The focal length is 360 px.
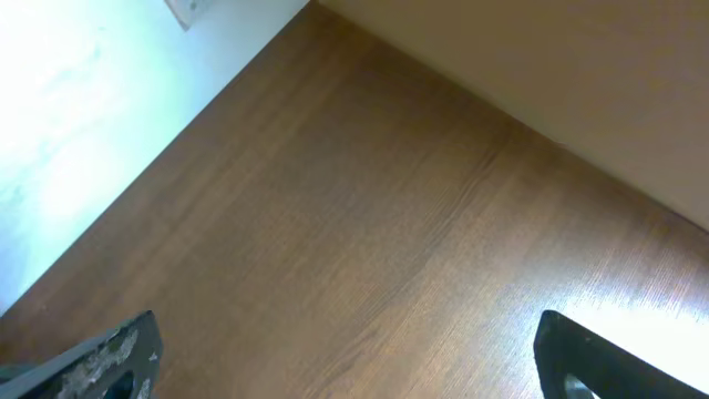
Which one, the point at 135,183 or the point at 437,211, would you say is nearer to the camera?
the point at 437,211

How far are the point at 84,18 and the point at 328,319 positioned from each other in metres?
0.435

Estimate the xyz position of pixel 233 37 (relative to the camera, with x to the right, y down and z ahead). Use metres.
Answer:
(-0.180, -0.246, 0.545)

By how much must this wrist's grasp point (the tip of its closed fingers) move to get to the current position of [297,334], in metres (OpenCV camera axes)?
(-0.070, 0.143, 0.374)

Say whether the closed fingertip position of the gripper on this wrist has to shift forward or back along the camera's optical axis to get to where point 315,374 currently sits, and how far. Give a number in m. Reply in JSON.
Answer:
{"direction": "forward", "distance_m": 0.358}

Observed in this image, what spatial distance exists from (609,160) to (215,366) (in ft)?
1.971

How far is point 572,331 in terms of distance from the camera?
3.09 inches

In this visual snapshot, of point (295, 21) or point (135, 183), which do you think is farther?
point (295, 21)

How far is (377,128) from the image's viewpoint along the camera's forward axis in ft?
1.823

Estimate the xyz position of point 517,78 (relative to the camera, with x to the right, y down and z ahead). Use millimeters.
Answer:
(227, -164, 487)

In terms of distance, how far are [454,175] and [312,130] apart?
0.740ft

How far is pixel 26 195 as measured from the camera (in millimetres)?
423

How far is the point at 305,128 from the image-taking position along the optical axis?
562mm

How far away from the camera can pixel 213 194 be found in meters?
0.535

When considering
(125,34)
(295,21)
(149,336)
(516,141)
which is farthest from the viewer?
(295,21)

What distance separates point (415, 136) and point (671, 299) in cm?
39.7

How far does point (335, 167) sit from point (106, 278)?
1.182 ft

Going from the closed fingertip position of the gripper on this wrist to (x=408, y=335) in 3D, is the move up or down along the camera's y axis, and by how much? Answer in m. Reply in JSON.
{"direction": "down", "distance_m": 0.142}

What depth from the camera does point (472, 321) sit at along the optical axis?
0.463 meters

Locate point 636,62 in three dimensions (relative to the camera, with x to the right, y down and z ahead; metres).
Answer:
(0.295, -0.140, 0.368)

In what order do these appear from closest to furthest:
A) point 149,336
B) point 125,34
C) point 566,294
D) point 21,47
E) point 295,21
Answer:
point 149,336 → point 21,47 → point 125,34 → point 566,294 → point 295,21

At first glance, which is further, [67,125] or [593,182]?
[593,182]

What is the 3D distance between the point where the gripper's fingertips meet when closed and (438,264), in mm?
413

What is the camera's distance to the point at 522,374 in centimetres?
44.1

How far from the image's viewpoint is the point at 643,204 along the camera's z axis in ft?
1.637

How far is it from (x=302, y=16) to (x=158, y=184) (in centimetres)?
37.6

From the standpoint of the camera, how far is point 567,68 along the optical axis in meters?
0.426
